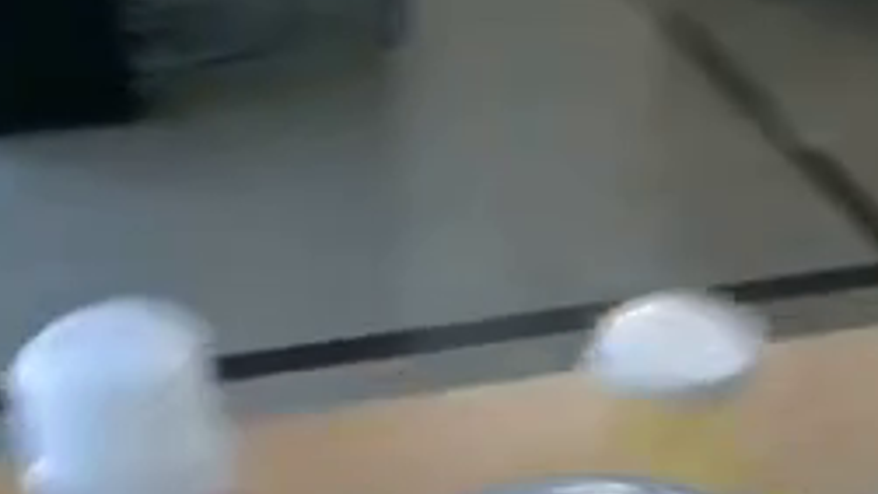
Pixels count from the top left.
distance from camera to the white cap at (680, 341): 20.0 cm.
distance from camera to the white bottle at (120, 429): 18.7 cm.
Distance (the white bottle at (120, 429), the white cap at (680, 341)): 9.7 cm.
width of the white cap at (680, 341) in scene: 3.1 cm.
